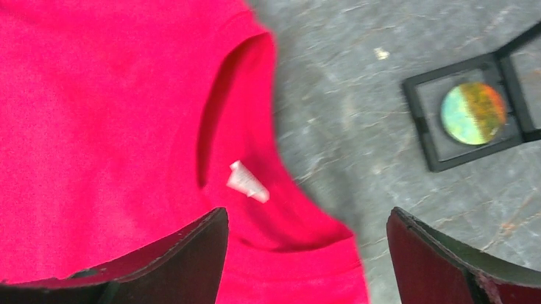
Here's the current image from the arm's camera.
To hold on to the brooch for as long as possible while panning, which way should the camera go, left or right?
Right.
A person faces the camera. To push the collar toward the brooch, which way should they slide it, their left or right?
Left.
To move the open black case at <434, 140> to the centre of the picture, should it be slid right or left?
Left.
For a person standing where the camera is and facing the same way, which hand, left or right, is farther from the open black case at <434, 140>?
Left.
